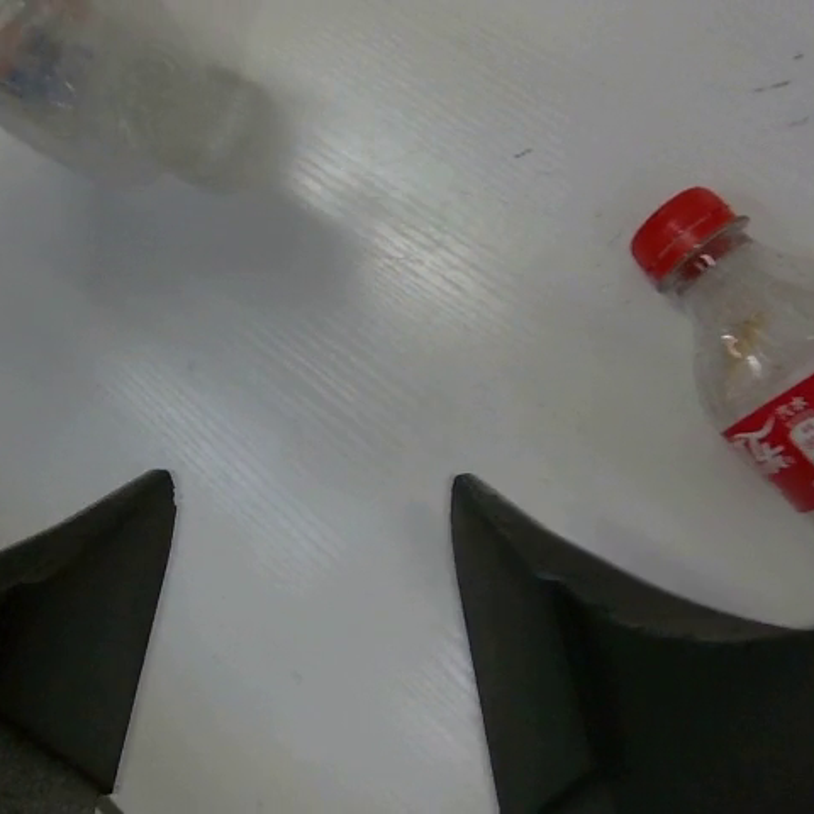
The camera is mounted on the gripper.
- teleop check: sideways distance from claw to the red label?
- right 5 inches
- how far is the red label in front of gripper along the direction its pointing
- 1 inch
